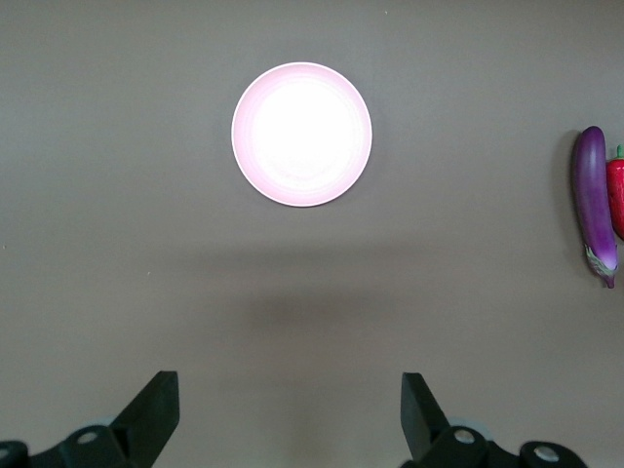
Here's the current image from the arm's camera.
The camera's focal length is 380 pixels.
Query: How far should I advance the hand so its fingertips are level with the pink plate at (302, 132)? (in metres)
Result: around 0.399 m
